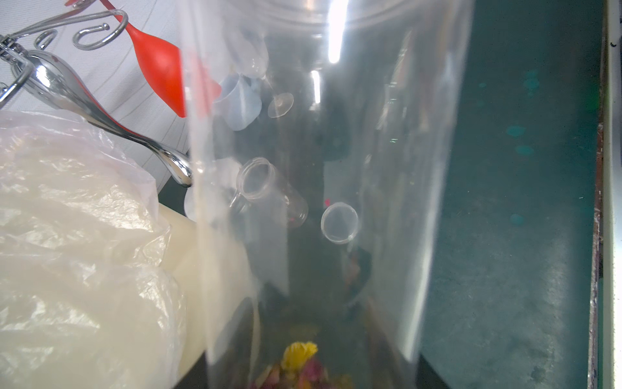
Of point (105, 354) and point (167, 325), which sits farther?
point (167, 325)

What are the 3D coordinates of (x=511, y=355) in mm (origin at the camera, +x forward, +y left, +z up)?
(196, -184, -142)

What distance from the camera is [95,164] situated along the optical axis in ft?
0.482

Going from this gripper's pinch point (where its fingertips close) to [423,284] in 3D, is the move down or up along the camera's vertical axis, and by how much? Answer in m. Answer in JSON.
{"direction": "down", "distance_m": 0.051}

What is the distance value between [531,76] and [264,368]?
17.29 inches

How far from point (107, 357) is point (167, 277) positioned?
42mm

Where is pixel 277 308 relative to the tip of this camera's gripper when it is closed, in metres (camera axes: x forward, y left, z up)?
(0.138, 0.032, -0.070)

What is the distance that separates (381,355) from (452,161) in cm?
23.7

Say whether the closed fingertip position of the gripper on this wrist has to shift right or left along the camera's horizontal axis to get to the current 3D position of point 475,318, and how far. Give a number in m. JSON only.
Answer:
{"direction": "right", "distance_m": 0.167}

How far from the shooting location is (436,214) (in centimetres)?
27.0

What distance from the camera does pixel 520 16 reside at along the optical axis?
0.346 metres

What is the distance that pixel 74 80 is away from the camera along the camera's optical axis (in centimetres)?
24.4

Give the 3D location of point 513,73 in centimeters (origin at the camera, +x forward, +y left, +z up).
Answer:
(30.9, -29.4, 15.2)

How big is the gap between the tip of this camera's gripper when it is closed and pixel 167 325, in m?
0.081

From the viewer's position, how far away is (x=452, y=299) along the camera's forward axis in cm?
22.9

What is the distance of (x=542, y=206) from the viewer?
9.18 inches

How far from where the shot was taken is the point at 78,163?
0.138 meters

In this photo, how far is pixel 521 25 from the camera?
0.338 meters

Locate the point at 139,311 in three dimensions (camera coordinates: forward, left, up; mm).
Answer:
(113, 87, -60)

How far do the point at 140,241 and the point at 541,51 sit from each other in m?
0.513

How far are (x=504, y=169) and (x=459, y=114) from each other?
95 mm

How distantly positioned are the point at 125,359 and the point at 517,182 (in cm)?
36.8

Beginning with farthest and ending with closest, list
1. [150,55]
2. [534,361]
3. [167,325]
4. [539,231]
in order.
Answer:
1. [150,55]
2. [539,231]
3. [534,361]
4. [167,325]

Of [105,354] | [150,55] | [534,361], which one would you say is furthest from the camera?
[150,55]

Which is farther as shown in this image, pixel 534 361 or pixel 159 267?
pixel 534 361

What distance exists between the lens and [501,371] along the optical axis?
0.194 meters
